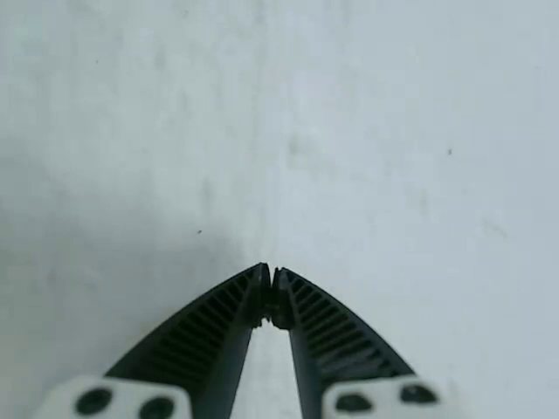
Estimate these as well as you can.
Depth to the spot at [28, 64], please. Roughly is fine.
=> Roughly 5 inches
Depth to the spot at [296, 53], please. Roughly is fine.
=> Roughly 6 inches
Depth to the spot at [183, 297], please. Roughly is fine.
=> Roughly 5 inches
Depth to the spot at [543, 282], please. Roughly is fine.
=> Roughly 8 inches
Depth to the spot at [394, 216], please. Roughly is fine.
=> Roughly 7 inches
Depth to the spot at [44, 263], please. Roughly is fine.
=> Roughly 5 inches
